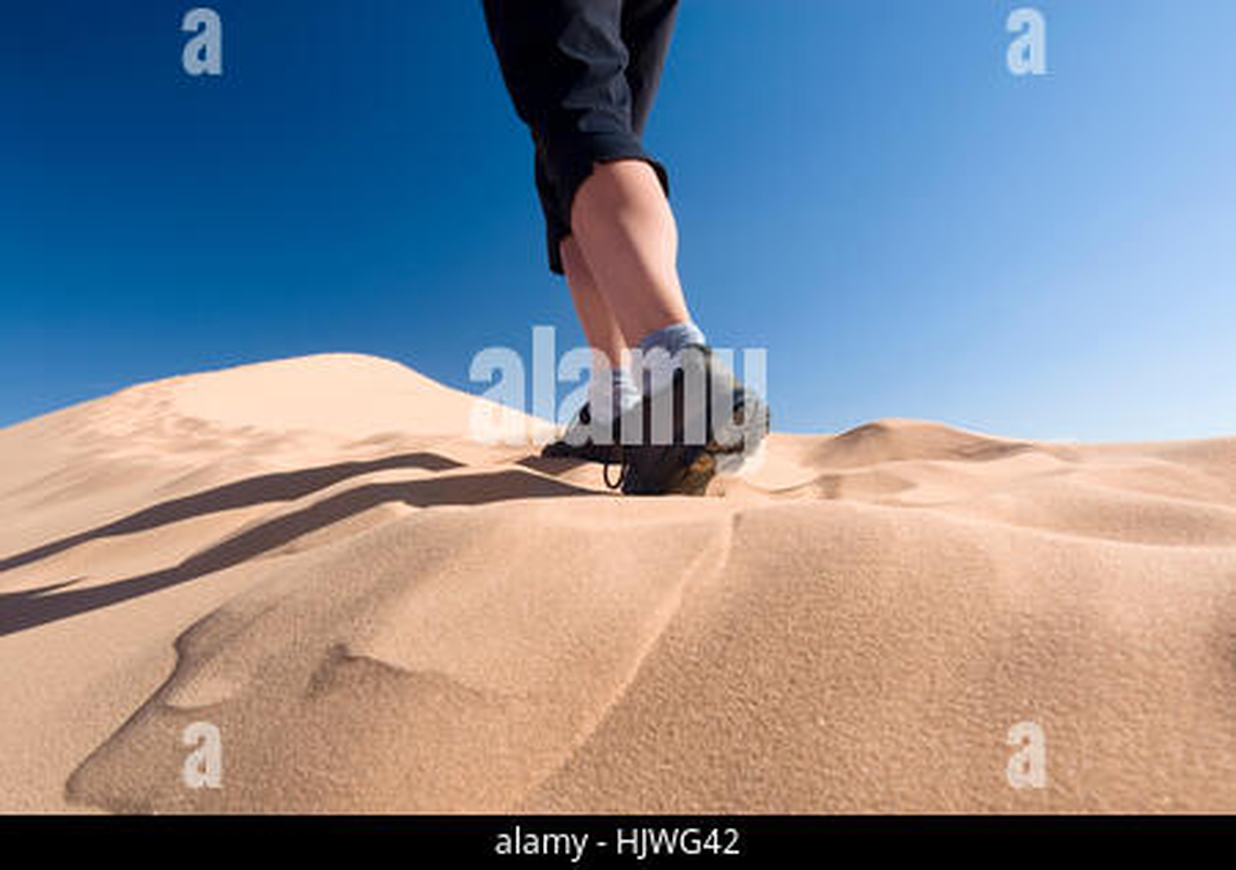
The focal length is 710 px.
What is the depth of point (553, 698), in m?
0.41
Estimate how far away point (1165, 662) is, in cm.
38.3
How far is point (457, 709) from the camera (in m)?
0.41
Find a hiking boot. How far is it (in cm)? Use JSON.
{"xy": [690, 429], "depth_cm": 77.1}
